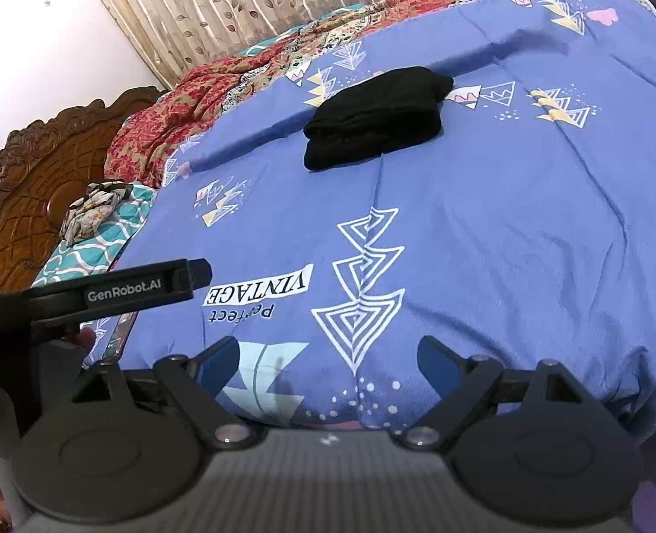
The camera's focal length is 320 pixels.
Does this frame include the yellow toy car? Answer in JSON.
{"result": false}
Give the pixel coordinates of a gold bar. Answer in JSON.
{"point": null}
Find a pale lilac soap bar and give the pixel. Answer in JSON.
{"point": null}
